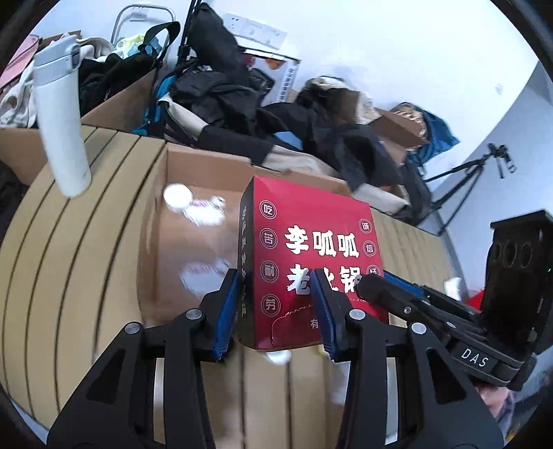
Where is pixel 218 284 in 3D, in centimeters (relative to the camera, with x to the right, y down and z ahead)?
(-6.8, 7.8, 24.4)

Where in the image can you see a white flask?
(59, 121)

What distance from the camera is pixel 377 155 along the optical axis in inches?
16.62

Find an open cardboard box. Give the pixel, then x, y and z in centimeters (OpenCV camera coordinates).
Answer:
(162,242), at (-14.1, 2.8, 24.3)

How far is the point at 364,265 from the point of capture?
0.14 m

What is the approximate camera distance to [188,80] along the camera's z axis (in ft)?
1.24

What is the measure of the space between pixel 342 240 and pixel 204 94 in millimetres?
450

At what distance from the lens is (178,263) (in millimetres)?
238

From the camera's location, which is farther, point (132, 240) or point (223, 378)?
point (132, 240)

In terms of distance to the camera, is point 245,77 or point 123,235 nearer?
point 123,235

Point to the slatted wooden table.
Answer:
(52, 276)

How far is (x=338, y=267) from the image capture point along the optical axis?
136mm

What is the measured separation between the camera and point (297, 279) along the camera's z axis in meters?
0.12

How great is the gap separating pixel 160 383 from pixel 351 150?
53.5 cm

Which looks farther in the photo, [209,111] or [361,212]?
[209,111]

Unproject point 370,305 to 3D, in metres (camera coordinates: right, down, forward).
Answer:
(0.065, 0.058, 0.126)

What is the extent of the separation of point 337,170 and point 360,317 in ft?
1.40

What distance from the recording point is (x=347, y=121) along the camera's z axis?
582 millimetres

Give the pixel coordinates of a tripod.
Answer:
(474,173)

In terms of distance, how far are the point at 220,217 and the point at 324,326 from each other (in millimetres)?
243

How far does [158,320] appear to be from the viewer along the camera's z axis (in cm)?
18.9
